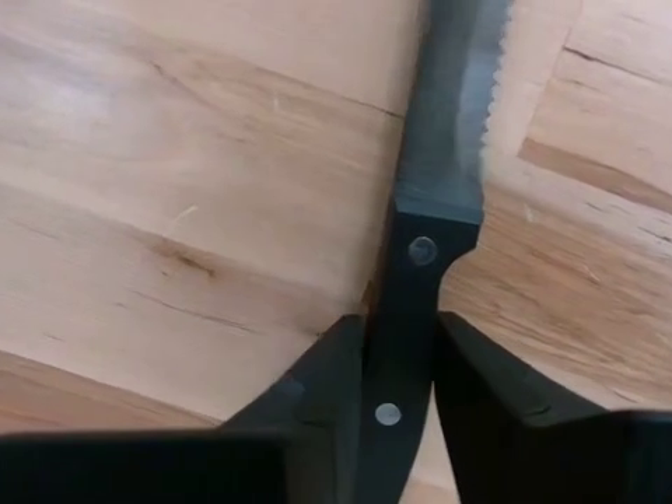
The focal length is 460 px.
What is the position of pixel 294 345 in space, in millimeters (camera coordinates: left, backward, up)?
(8, -94, -19)

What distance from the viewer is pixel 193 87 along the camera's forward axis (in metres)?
0.08

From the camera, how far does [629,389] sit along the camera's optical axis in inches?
3.59

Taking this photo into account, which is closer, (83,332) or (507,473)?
(507,473)

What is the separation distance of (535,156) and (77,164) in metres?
0.08

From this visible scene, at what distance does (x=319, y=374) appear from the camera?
0.07 meters

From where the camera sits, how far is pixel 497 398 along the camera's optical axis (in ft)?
0.21

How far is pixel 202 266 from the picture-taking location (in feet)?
0.29

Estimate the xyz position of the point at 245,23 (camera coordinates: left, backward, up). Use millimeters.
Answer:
(15, -77, 39)

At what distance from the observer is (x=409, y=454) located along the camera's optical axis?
9.5 cm

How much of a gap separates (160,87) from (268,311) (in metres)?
0.05

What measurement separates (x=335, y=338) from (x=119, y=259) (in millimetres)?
45

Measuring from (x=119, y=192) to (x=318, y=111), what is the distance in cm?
4.0

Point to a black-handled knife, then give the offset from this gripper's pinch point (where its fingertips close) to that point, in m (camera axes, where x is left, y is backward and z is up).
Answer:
[433, 167], offset (-0.004, 0.027, 0.034)

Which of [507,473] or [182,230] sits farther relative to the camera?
[182,230]

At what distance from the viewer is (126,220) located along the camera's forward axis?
0.09 metres

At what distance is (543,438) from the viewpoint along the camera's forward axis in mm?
53
